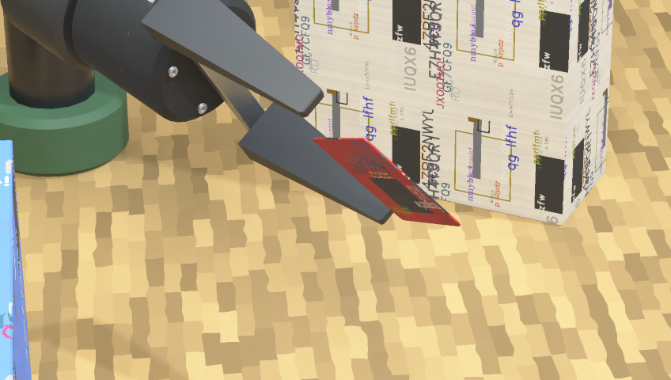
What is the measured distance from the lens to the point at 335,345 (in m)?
1.173

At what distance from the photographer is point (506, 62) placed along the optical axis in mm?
1246

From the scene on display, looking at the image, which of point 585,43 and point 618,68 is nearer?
point 585,43

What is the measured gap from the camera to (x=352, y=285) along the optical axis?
122.3 centimetres

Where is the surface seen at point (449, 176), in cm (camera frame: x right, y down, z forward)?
(6.1, -0.7, 129.2)

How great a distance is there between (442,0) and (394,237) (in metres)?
0.126

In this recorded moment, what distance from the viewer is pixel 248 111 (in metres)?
1.102

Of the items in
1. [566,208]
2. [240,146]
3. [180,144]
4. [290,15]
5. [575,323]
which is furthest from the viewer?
[290,15]

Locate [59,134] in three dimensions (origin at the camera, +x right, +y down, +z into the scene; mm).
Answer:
(-149, -30, 1314)

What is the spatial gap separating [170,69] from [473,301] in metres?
0.235

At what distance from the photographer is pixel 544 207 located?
4.181 feet

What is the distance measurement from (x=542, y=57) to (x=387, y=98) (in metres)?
0.096

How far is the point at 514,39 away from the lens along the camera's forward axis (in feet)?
4.060

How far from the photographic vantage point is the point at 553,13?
4.006ft

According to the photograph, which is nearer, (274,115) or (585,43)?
(274,115)

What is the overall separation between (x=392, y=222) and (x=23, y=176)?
20.9 centimetres

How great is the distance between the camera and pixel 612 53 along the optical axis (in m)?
1.463

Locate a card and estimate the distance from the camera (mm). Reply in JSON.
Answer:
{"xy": [385, 180], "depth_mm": 1011}
